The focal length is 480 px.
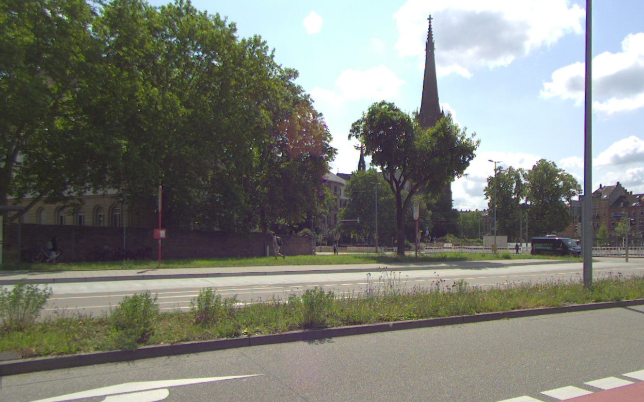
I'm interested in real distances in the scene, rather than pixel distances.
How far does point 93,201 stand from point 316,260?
3514cm

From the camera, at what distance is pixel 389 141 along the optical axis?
33.9 meters

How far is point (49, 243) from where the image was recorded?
27329 millimetres

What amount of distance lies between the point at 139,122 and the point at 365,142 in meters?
15.3

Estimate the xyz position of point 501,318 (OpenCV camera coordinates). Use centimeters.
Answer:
(317, 201, 833)

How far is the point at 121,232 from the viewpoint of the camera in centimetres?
3336

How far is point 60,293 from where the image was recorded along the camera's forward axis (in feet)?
43.0

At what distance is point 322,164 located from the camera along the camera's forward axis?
47425 mm

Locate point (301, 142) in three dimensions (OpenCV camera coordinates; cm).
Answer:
(-192, -532, 4607)

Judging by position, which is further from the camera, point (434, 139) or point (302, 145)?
point (302, 145)

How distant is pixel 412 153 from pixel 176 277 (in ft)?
68.6

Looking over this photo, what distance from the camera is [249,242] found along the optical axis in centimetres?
4612

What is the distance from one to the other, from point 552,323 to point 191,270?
1462cm

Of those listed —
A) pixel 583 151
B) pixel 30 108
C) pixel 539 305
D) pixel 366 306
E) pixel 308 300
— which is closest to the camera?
pixel 308 300

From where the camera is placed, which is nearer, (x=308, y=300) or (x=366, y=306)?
(x=308, y=300)

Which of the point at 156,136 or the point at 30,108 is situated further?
the point at 156,136

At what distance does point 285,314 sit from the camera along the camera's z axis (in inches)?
294

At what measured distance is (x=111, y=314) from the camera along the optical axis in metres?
6.62

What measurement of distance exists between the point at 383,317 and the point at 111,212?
48.5 metres

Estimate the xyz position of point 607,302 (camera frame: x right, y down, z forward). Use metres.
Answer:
(6.31, 2.17, 10.44)

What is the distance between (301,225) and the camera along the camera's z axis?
63670 mm

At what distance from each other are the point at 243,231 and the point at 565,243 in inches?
1264

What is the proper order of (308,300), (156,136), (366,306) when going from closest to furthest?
(308,300)
(366,306)
(156,136)
